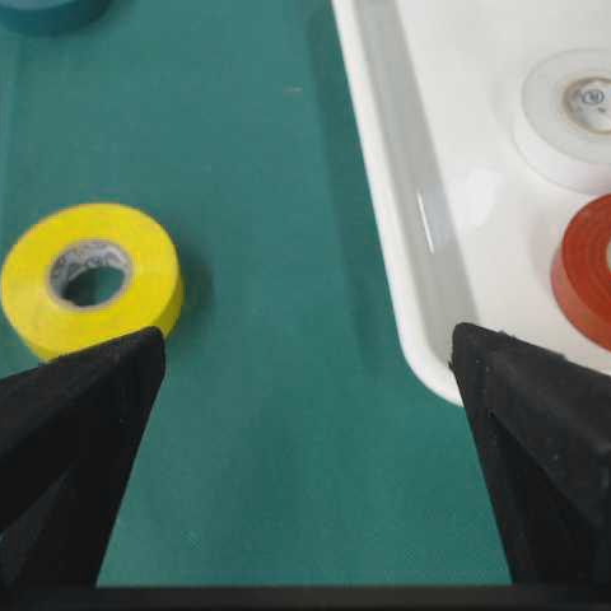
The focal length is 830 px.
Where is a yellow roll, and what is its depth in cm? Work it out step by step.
Location: (89, 236)
Edge pixels: (0, 296), (177, 258)
Size in the image = √((177 − 0)² + (296 − 258)²) = 181 px
Actual size ≈ 7.2 cm
Distance = focal length × actual size / size in the image = 830 × 7.2 / 181 = 33.0 cm
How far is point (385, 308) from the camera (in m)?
0.353
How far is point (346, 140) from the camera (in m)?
0.399
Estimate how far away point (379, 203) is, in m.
0.330
